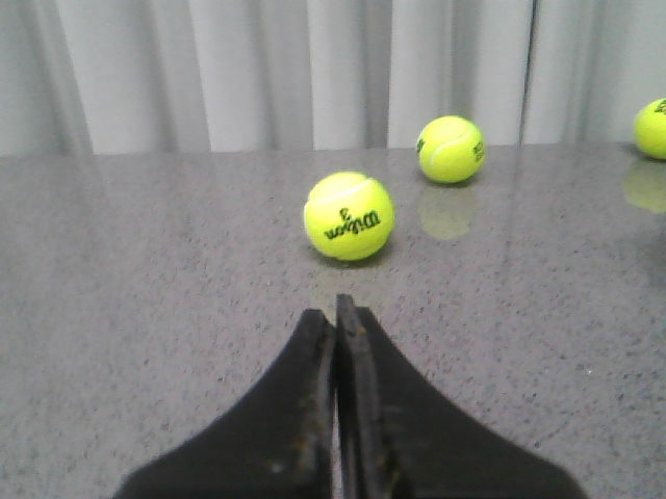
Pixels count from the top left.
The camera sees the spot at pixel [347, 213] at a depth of 37 cm.
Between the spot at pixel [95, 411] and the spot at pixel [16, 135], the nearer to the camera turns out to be the spot at pixel [95, 411].
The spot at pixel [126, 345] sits 33 cm from the camera.
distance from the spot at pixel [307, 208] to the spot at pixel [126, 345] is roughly 16 cm
